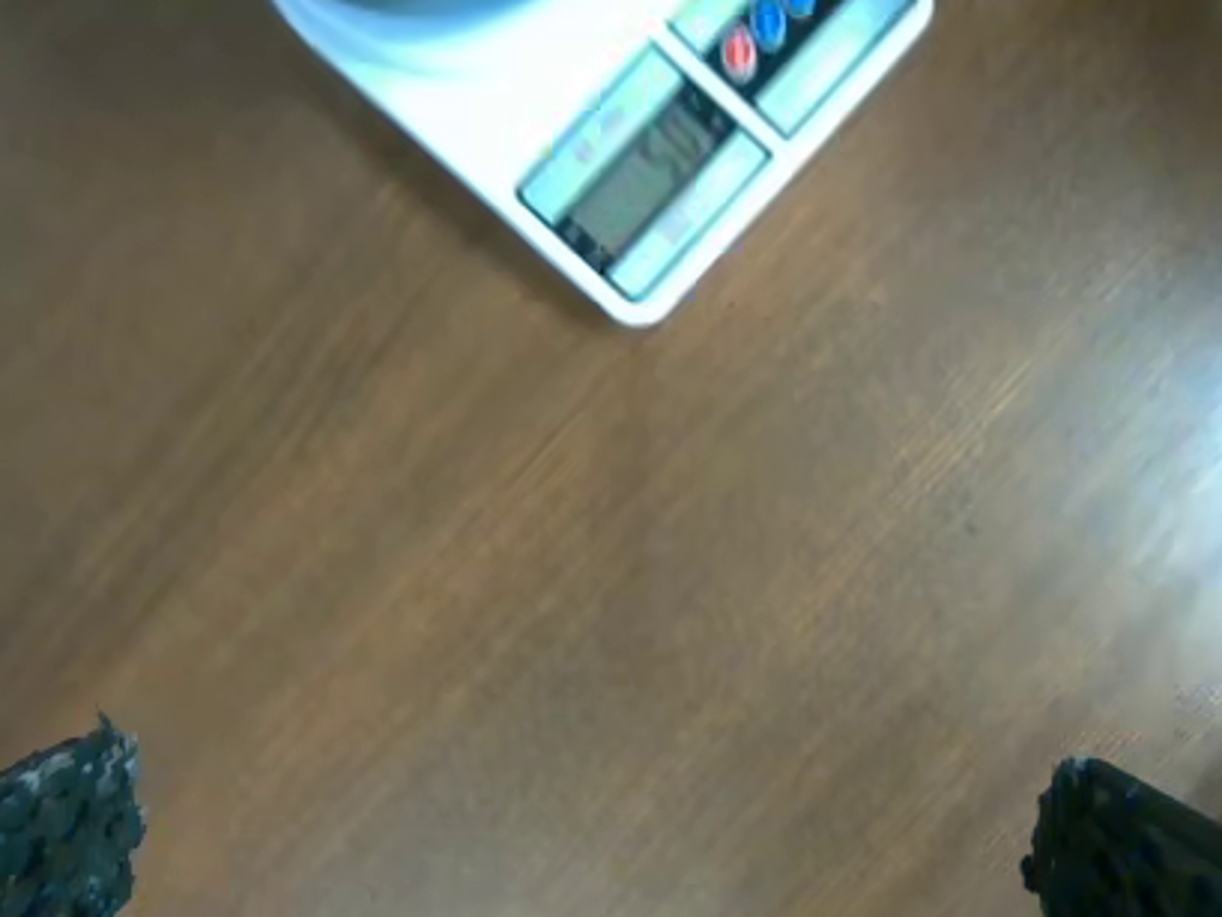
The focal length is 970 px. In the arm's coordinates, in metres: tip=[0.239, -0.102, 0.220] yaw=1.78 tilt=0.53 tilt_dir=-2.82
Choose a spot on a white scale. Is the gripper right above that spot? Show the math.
White scale: at (631, 103)
Where the gripper would land: (643, 610)
Error right in the image ≈ -0.005 m
Error up in the image ≈ 0.164 m
Image right, in the arm's axes = (cos(yaw), sin(yaw)) = (cos(1.78), sin(1.78)) = (-0.208, 0.978)
Image up, in the arm's axes = (-sin(yaw), cos(yaw)) = (-0.978, -0.208)
Move = error right * image right + error up * image up = -0.005 * (-0.208, 0.978) + 0.164 * (-0.978, -0.208) = (-0.159, -0.039) m
Goal = tip + move = (0.239, -0.102) + (-0.159, -0.039) = (0.080, -0.141) m
Distance to move = sqrt((-0.159)^2 + (-0.039)^2) = 0.164 m
Lined up (within 0.02 m)? 0.164 >= 0.02, so no
